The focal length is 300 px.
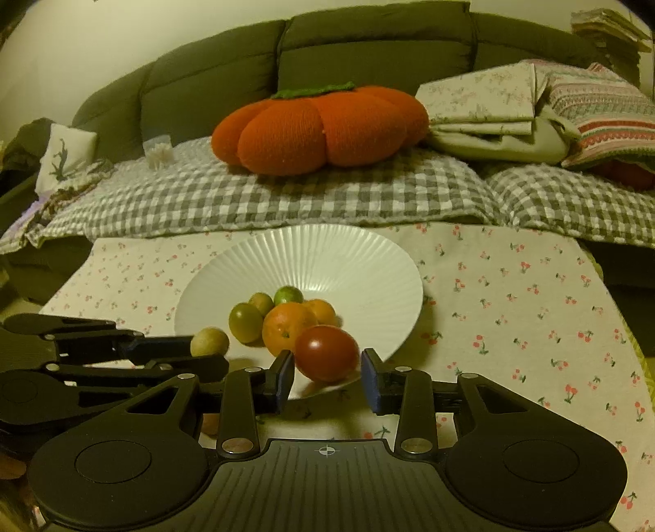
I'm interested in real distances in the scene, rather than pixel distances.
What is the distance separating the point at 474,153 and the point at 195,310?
49.9 cm

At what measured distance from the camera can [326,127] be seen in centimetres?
36.0

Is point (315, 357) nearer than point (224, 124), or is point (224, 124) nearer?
point (315, 357)

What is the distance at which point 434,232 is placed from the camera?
0.334m

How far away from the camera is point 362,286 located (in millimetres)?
276

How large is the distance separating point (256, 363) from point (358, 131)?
0.305m

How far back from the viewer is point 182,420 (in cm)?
6.3

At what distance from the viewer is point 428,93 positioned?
579 mm

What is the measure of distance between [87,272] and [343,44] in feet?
2.823

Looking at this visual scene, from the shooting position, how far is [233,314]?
0.769 feet

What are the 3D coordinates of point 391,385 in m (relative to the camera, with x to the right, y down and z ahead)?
(0.021, 0.034, 0.098)

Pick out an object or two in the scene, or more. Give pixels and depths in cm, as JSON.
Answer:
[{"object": "pale round fruit", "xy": [209, 341], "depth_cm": 18.0}, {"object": "white ribbed plate", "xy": [368, 266], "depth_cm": 28.4}, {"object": "orange pumpkin cushion", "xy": [319, 127], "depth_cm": 36.0}, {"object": "red tomato", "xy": [327, 352], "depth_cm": 13.9}]

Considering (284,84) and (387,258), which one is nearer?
(387,258)

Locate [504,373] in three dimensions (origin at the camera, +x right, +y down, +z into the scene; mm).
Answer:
(135, 69, 200)

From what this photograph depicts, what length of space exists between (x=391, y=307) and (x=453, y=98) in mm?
516

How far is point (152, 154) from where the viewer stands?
58.4 cm

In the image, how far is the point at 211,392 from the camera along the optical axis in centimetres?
8.5

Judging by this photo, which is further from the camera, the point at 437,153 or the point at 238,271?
the point at 437,153
